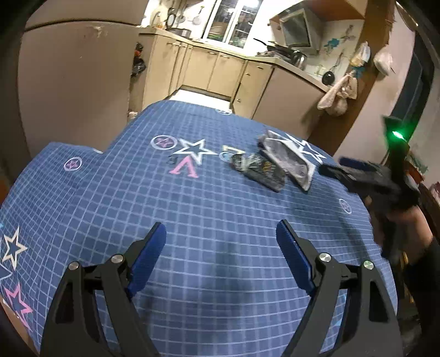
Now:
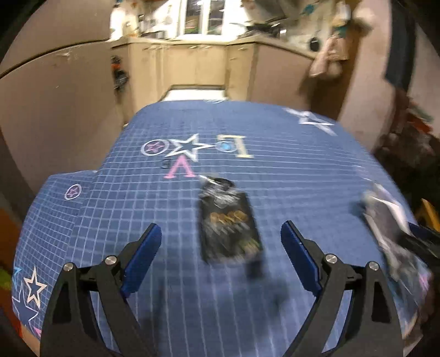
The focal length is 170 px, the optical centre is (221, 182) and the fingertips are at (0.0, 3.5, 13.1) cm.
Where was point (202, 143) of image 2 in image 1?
[207, 149]
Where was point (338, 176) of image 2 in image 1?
[324, 205]
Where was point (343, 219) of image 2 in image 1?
[325, 240]
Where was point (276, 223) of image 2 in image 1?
[263, 233]
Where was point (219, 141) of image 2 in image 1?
[222, 150]
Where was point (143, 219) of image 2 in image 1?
[144, 204]
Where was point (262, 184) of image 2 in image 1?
[254, 197]
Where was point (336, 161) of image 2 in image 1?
[324, 192]
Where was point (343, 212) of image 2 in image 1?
[326, 235]
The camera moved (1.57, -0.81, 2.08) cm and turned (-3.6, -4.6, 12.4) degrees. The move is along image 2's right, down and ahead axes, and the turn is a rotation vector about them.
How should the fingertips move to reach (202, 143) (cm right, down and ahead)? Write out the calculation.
In image 1: (207, 149)
Lens distortion: small
Corrected for the turn = (207, 149) rotated by (3.6, 4.6, -12.4) degrees = (213, 140)
Shift in x = 213 - 202 = 11 px
Pixels from centre = 213 - 221 = -8 px
Depth = (focal length * move right - pixels from centre * move ahead) / shift = (170 * 1.57 - (-8) * 2.08) / 11 = (266.9 - (-16.64)) / 11 = 283.54 / 11 = 25.8 cm
Right of the camera = (x - centre x) * depth / focal length = (202 - 221) * 25.8 / 170 = -2.9 cm
Down from the camera = (y - centre y) * depth / focal length = (143 - 182) * 25.8 / 170 = -5.9 cm
Offset = (right, down, depth) - fingertips = (-2.9, -5.9, 25.8) - (0.0, 3.5, 13.1) = (-2.9, -9.4, 12.7) cm
Between the fingers? no
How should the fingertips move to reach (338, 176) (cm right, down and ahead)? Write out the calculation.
In image 1: (324, 205)
Lens distortion: too large to triangulate
Depth: about 23.2 cm
Right of the camera: about 19.3 cm
Down from the camera: about -0.9 cm
Offset = (right, down, depth) - fingertips = (19.3, -0.9, 23.2) - (0.0, 3.5, 13.1) = (19.3, -4.4, 10.1) cm
Between the fingers? no
